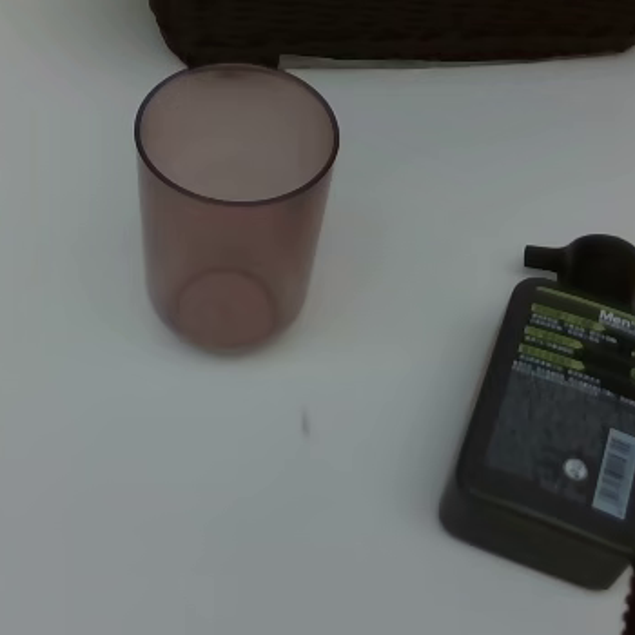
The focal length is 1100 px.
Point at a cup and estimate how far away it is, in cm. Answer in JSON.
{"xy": [234, 205], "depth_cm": 35.4}
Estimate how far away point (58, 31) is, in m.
0.535
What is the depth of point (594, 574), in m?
0.378
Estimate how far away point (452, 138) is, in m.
0.511
